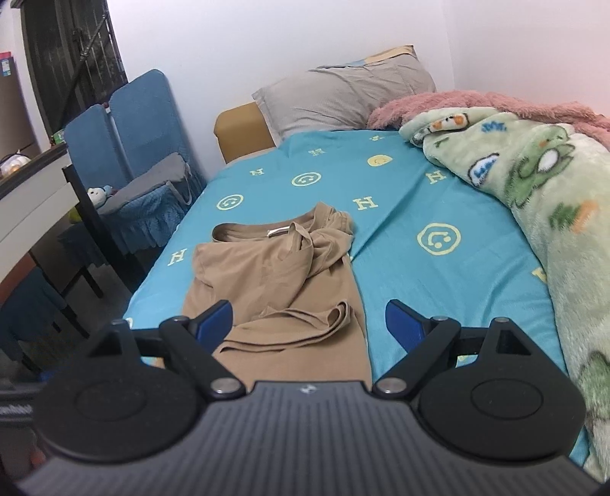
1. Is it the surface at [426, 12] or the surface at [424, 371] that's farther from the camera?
The surface at [426, 12].
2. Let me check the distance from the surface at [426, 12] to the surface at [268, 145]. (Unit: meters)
0.884 metres.
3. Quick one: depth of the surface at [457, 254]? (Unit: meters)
0.373 metres.
